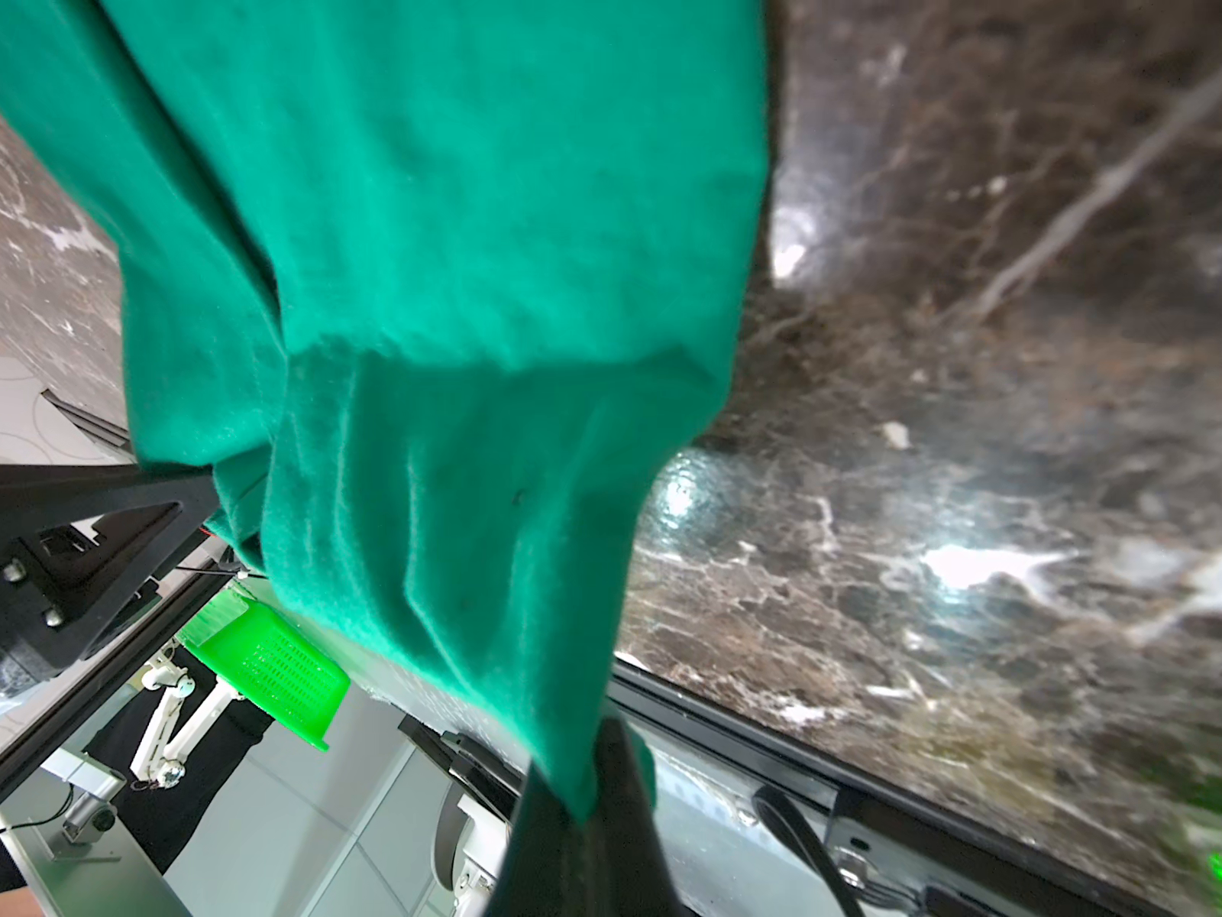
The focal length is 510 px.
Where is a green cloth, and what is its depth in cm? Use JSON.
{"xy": [423, 208], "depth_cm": 8.5}
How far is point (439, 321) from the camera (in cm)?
10.1
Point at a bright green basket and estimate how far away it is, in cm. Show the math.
Position in the image: (240, 638)
Edges: (203, 608), (334, 713)
Size in the image = √((334 − 203)² + (713 − 608)²) = 168 px
Actual size ≈ 24.3 cm
Depth = focal length × actual size ÷ size in the image = 510 × 24.3 ÷ 168 = 73.8 cm
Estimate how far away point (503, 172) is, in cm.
7.7
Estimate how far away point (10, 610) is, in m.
0.171
